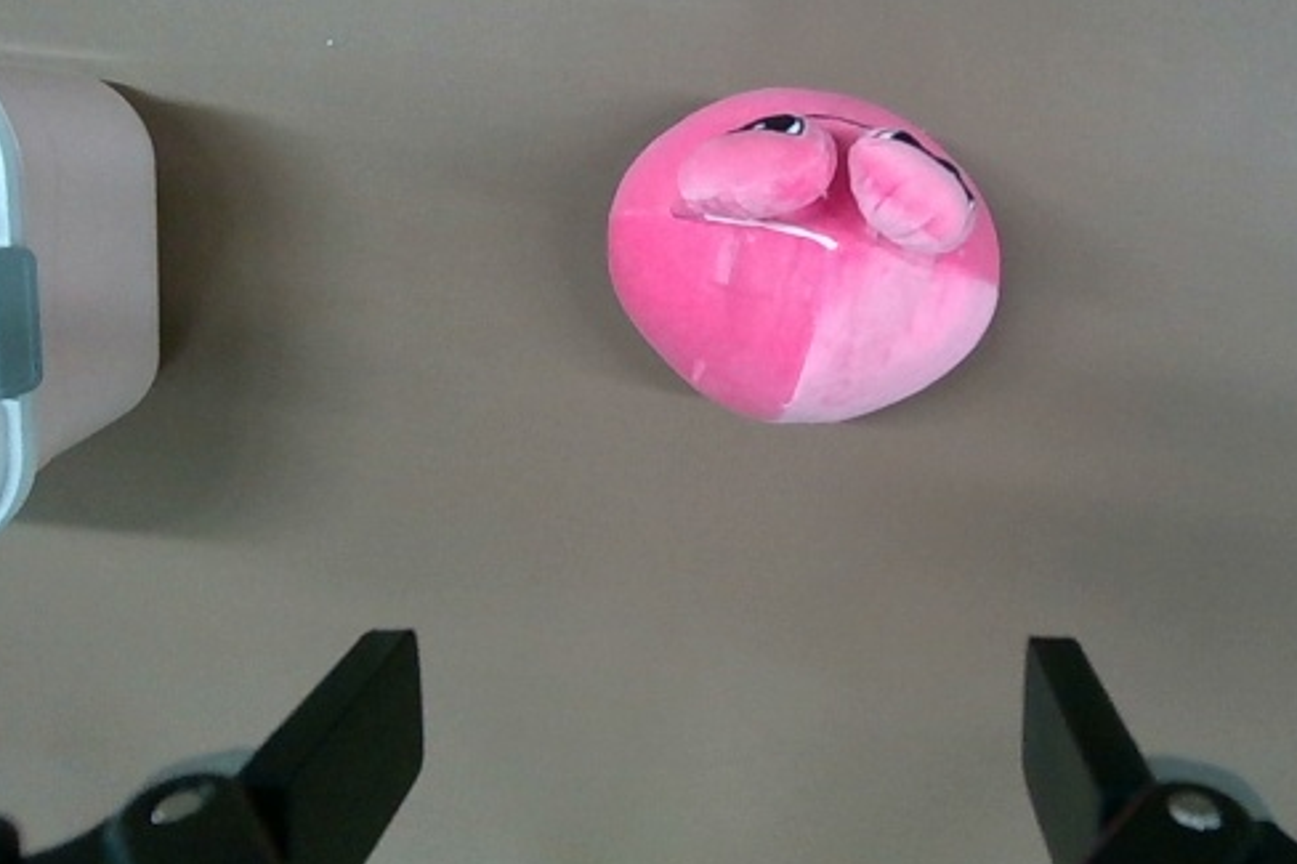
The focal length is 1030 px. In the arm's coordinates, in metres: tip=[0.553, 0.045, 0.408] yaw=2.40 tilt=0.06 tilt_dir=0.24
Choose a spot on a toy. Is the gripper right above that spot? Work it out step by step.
Toy: pixel (803, 251)
Going straight down, the gripper lands at: (793, 317)
Error right in the picture: about 0.005 m
Error up in the picture: about 0.029 m
Picture right, in the arm's axes = (cos(yaw), sin(yaw)) = (cos(2.40), sin(2.40)) = (-0.737, 0.675)
Picture up, in the arm's axes = (-sin(yaw), cos(yaw)) = (-0.675, -0.737)
Move = error right * picture right + error up * picture up = 0.005 * (-0.737, 0.675) + 0.029 * (-0.675, -0.737) = (-0.023, -0.018) m
Goal = tip + move = (0.553, 0.045) + (-0.023, -0.018) = (0.530, 0.027) m
Length of the move = sqrt((-0.023)^2 + (-0.018)^2) = 0.029 m
Lined up (within 0.02 m)? 0.029 >= 0.02, so no
